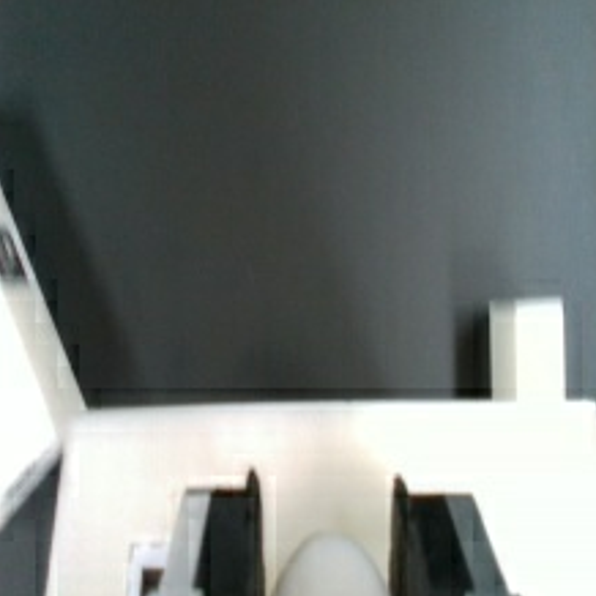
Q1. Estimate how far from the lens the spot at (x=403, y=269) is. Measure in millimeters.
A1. 222 mm

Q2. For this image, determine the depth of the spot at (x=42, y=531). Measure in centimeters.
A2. 22.7 cm

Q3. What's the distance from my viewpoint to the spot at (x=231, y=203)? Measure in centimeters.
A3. 22.6 cm

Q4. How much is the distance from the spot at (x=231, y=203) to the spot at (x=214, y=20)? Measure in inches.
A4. 2.2 in

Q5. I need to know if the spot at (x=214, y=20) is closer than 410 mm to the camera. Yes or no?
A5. yes

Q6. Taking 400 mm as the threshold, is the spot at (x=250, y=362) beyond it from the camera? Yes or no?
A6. no

